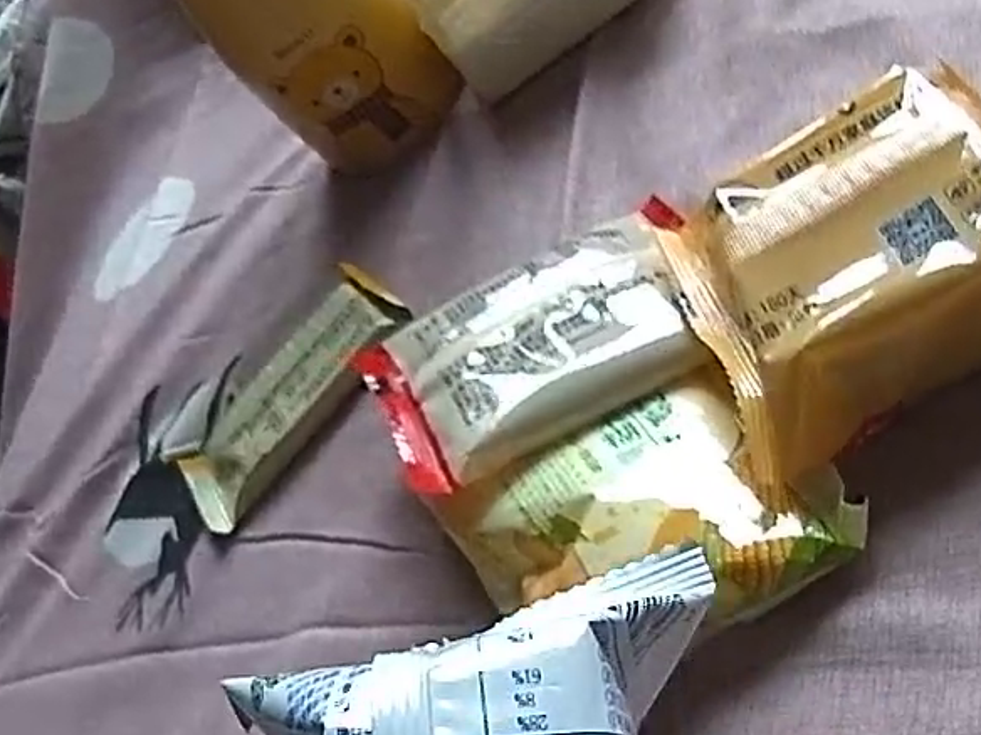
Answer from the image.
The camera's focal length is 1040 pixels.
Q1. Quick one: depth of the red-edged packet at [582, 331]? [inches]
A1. 9.4

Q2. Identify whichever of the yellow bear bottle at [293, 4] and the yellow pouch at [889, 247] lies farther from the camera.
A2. yellow bear bottle

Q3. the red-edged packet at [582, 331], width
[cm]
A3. 7.7

